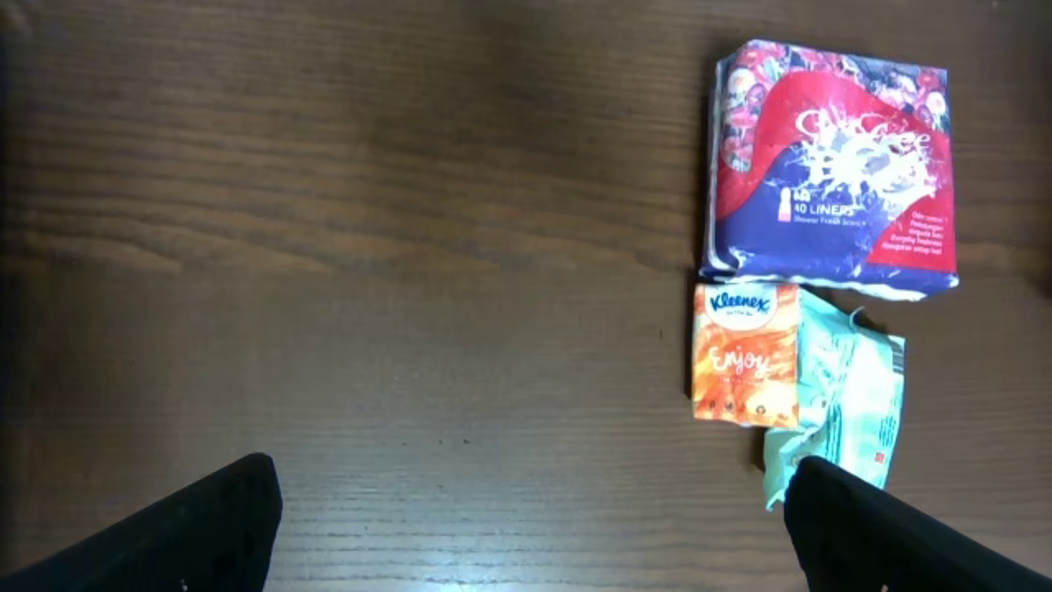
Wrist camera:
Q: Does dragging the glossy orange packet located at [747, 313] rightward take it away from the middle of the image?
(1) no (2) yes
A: (2) yes
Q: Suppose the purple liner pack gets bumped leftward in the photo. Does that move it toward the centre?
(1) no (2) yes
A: (2) yes
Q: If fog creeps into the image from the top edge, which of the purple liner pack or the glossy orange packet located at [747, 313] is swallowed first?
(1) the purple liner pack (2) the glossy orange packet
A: (1) the purple liner pack
